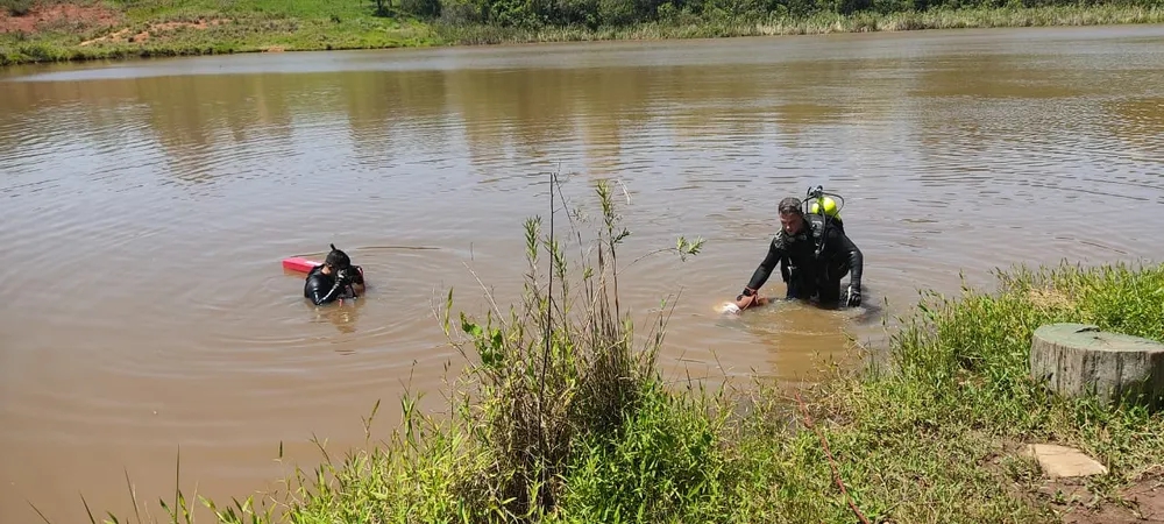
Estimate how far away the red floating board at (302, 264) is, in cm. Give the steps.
Opposite edges: (283, 259), (320, 265)
Physical size ≈ 36.2 cm
Apparent size = sqrt((320 - 283)^2 + (265 - 259)^2) = 37 px
Focal length ≈ 850 px
Distance from the camera = focal length * physical size / apparent size = 850 * 36.2 / 37 = 831.6 cm
